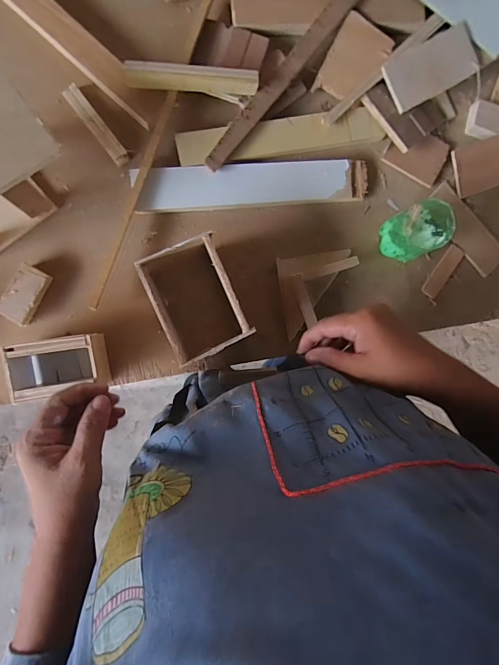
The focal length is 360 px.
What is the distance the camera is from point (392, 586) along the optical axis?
0.532 feet

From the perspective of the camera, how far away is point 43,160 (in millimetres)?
323

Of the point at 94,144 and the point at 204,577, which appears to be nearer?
the point at 204,577

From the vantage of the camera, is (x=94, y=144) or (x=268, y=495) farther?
(x=94, y=144)

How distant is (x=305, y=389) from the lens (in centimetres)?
31.3

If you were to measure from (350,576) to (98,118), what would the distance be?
48.0cm

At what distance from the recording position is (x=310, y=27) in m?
0.417

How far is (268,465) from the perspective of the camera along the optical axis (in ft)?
0.818

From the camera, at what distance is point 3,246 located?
1.300 ft

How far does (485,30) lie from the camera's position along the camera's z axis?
447 millimetres

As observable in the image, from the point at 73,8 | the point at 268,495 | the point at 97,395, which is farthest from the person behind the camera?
the point at 73,8

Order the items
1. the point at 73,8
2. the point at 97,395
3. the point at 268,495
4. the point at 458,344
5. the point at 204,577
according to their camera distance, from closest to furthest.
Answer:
the point at 204,577
the point at 268,495
the point at 97,395
the point at 73,8
the point at 458,344

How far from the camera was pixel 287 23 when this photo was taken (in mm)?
421

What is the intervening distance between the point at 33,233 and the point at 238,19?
0.343 meters

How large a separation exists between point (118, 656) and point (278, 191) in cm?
43.4

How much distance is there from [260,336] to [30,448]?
0.853 feet

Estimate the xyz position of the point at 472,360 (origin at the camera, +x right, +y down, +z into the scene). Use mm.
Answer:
(820, 102, 1317)

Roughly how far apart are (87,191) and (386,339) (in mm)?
364

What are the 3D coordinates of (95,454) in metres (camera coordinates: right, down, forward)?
(-0.128, 0.102, 0.298)

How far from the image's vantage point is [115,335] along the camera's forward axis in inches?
16.38

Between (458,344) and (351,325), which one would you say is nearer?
(351,325)

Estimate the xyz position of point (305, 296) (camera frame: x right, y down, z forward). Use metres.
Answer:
(0.066, -0.043, 0.425)

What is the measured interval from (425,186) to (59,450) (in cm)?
50.1
